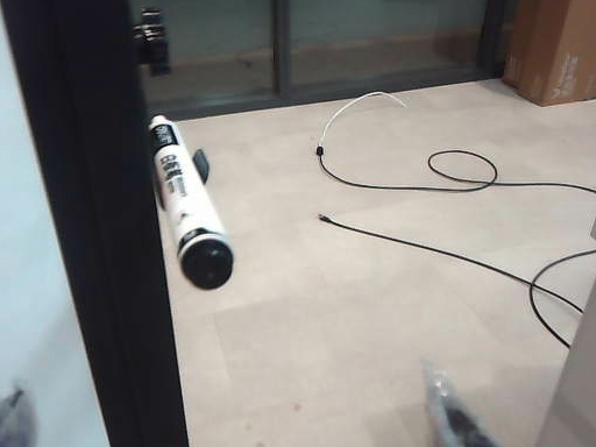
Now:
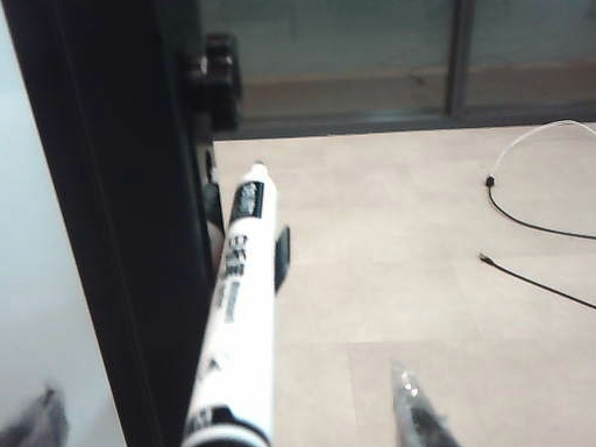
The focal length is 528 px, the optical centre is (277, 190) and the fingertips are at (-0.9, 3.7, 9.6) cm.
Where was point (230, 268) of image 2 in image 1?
[170, 172]
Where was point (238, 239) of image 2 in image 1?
[168, 157]
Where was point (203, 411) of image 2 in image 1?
[188, 232]
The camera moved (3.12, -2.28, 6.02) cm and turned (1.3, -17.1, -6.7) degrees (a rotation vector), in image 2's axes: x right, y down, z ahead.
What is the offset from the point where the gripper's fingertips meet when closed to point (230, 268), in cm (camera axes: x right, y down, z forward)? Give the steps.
Same point in image 1: (170, 172)
Lens distortion: small
Corrected for the turn = (170, 172) rotated by (-1.3, 17.1, 6.7) degrees = (331, 181)
Shift in x = 331 − 230 = 101 px
Pixels from centre = 331 − 277 = 54 px
Depth = (focal length × move right − pixels from centre × move ahead) ÷ shift = (528 × 3.12 − 54 × 6.02) ÷ 101 = (1647.36 − 325.08) ÷ 101 = 1322.28 ÷ 101 = 13.1 cm
Right of the camera = (x − centre x) × depth ÷ focal length = (230 − 277) × 13.1 ÷ 528 = -1.2 cm
Down from the camera = (y − centre y) × depth ÷ focal length = (268 − 190) × 13.1 ÷ 528 = 1.9 cm
Offset = (right, down, depth) − fingertips = (-1.2, 1.9, 13.1) − (-0.9, 3.7, 9.6) = (-0.3, -1.8, 3.5) cm
Would the fingertips close on that exact spot? no
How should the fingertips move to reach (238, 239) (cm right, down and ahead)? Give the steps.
Same point in image 1: (168, 157)
Lens distortion: small
Corrected for the turn = (168, 157) rotated by (-1.3, 17.1, 6.7) degrees = (331, 166)
Shift in x = 331 − 238 = 93 px
Pixels from centre = 331 − 277 = 54 px
Depth = (focal length × move right − pixels from centre × move ahead) ÷ shift = (528 × 3.12 − 54 × 6.02) ÷ 93 = (1647.36 − 325.08) ÷ 93 = 1322.28 ÷ 93 = 14.2 cm
Right of the camera = (x − centre x) × depth ÷ focal length = (238 − 277) × 14.2 ÷ 528 = -1.0 cm
Down from the camera = (y − centre y) × depth ÷ focal length = (239 − 190) × 14.2 ÷ 528 = 1.3 cm
Offset = (right, down, depth) − fingertips = (-1.0, 1.3, 14.2) − (-0.9, 3.7, 9.6) = (-0.1, -2.4, 4.6) cm
Would the fingertips close on that exact spot? no
